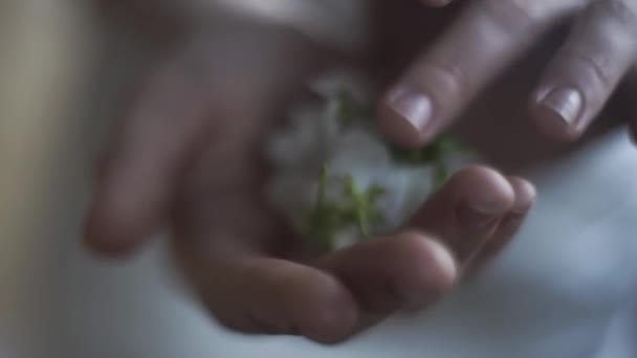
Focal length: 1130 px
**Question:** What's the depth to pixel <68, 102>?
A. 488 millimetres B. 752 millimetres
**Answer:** A

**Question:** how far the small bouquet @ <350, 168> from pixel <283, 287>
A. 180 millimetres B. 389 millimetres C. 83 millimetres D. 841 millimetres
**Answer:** C

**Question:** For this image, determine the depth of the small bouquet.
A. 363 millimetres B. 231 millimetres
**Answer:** A

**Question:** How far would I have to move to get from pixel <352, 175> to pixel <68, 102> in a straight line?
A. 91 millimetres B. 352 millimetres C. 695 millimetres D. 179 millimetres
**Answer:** D

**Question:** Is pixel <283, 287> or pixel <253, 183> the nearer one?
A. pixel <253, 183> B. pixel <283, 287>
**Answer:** B

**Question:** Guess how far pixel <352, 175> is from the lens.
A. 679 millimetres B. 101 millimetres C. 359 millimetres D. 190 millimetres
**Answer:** C

